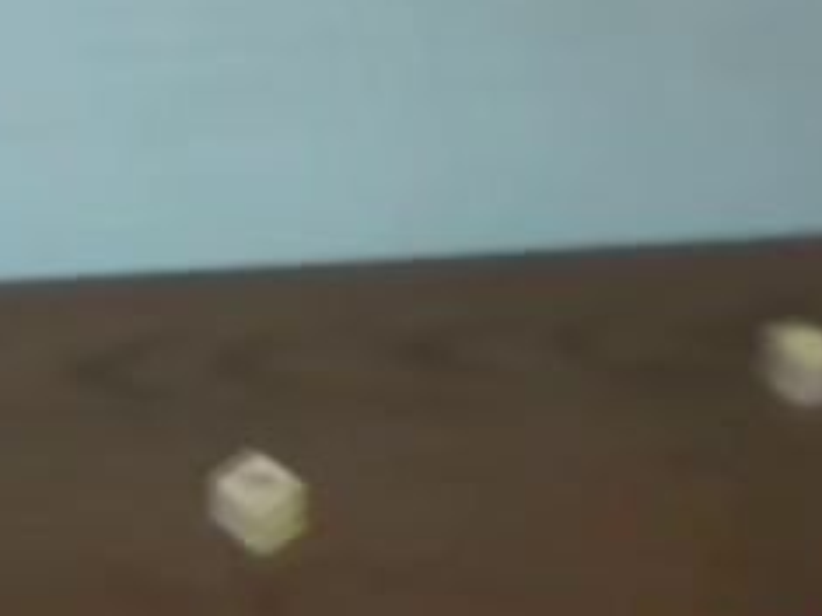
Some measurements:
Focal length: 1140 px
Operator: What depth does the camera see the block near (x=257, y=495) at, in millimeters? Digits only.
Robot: 534
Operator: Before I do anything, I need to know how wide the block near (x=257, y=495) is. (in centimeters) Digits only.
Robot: 4.9
